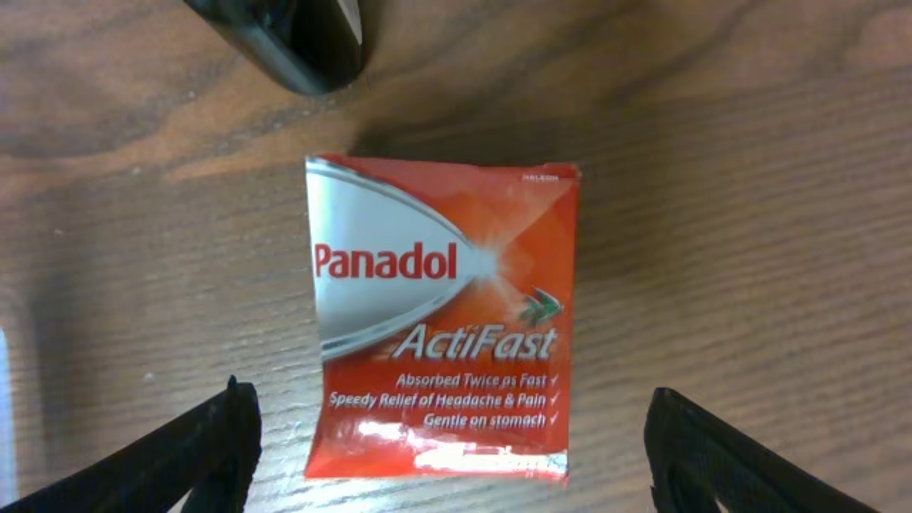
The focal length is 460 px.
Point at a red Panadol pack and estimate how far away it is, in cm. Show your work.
Pixel: (445, 237)
Opposite edges: (439, 473), (443, 164)
Apparent span = √((443 - 439)² + (473 - 164)²) = 309 px
Actual span ≈ 7.8 cm
Distance from the camera = focal length × actual span / apparent span = 460 × 7.8 / 309 = 11.6 cm
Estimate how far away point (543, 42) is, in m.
0.147
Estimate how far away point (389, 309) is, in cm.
11.4
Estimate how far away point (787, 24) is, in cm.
14.5
